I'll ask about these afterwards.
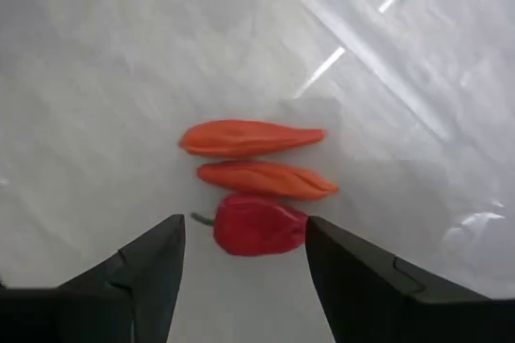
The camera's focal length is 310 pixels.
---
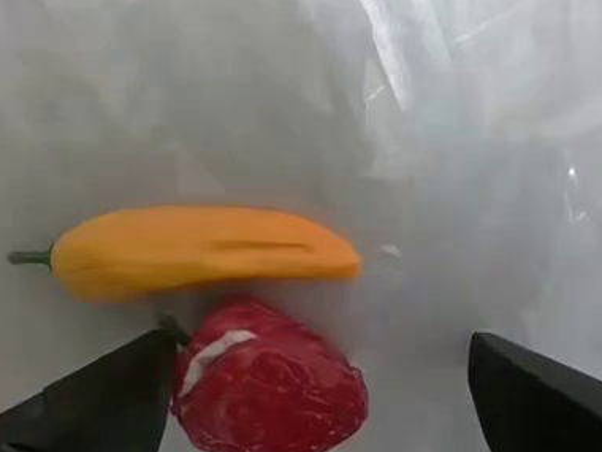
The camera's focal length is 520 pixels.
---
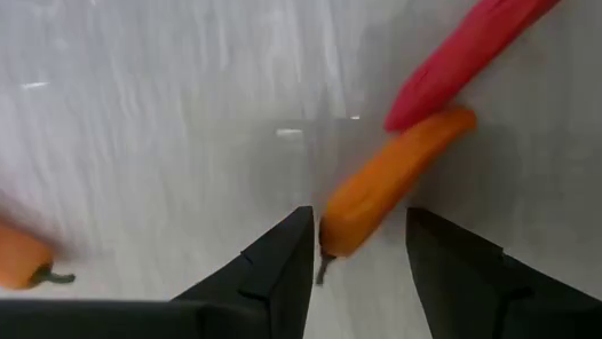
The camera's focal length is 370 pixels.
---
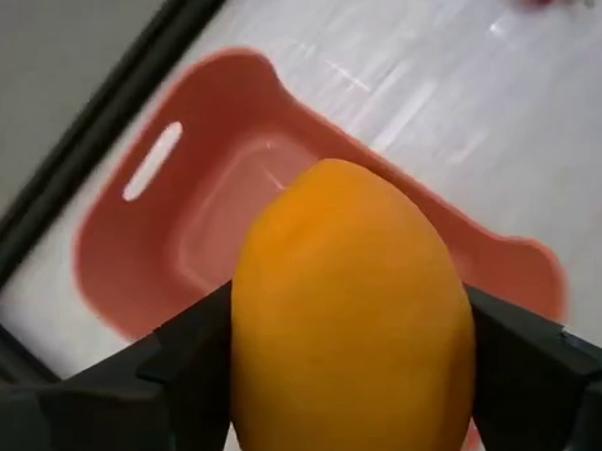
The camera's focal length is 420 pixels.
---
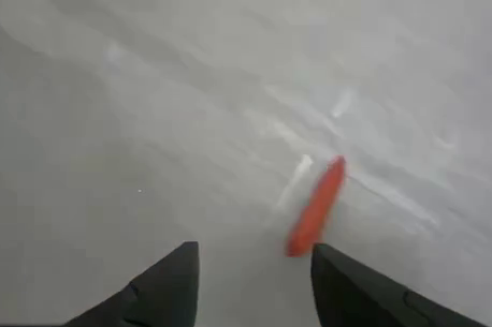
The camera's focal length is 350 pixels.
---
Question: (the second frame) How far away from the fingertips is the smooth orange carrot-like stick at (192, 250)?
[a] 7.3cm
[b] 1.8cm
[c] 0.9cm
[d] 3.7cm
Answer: d

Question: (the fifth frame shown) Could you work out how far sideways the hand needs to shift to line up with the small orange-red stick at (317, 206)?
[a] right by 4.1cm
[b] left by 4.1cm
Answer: a

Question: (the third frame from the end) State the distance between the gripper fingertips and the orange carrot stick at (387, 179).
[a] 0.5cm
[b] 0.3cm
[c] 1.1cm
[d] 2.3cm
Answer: d

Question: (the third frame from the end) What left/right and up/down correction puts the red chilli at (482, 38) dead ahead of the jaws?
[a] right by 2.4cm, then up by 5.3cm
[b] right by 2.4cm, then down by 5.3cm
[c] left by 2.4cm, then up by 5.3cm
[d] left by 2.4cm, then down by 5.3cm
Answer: a

